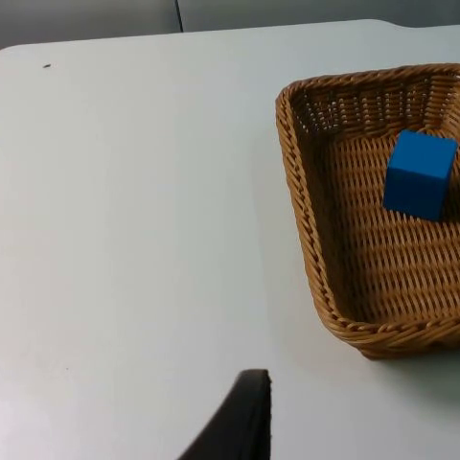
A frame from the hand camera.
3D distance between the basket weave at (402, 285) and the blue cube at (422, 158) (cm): 11
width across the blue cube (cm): 5
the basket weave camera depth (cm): 47
